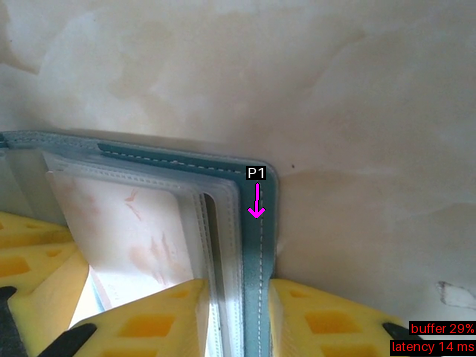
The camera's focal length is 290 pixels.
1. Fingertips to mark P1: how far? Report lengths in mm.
roughly 29 mm
